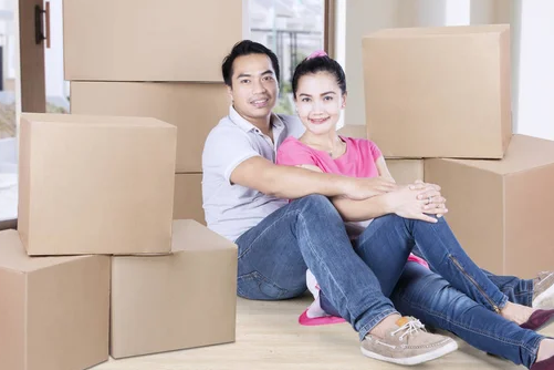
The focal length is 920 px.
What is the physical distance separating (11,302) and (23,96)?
148 cm

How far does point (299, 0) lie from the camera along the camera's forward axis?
3857 mm

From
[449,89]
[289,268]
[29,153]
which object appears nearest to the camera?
[29,153]

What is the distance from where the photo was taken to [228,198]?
7.09ft

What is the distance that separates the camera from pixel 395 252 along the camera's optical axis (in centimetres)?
186

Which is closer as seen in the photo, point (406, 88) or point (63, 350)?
point (63, 350)

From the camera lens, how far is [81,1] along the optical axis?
8.48 ft

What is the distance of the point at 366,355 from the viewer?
5.81 feet

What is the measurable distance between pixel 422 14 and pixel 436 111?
56.9 inches

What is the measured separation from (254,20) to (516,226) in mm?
1792

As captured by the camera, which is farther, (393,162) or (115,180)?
(393,162)

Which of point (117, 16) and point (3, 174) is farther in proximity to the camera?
point (3, 174)

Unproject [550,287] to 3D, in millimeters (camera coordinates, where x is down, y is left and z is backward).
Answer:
(218, -582, -1941)

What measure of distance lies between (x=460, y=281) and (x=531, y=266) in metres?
0.68

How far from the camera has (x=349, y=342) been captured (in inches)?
76.3

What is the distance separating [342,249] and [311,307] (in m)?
0.31

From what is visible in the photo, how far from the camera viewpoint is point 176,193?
2.76 meters

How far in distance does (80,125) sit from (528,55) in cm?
232

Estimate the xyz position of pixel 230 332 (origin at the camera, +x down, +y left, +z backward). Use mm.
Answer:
(312, 98, -1938)

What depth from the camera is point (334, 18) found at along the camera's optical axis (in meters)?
3.92

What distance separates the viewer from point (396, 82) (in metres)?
2.47

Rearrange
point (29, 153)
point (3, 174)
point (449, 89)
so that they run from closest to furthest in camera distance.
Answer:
point (29, 153), point (449, 89), point (3, 174)

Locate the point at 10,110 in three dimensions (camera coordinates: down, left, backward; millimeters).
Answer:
(-247, 882, -3039)
